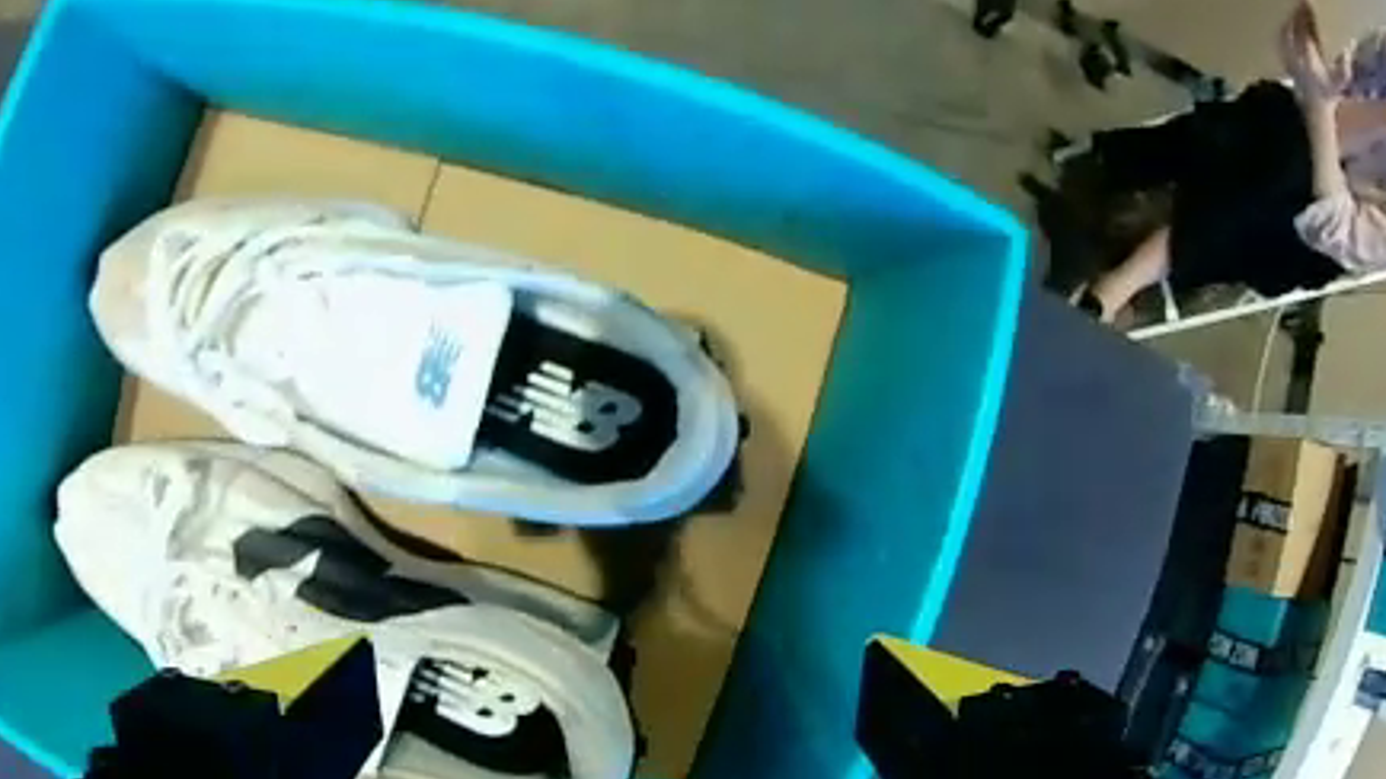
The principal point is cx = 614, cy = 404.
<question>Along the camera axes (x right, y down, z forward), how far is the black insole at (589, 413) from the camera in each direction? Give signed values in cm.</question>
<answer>(-1.3, 0.5, 27.0)</answer>
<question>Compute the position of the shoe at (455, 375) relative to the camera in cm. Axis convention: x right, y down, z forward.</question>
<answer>(-5.2, -0.8, 20.5)</answer>
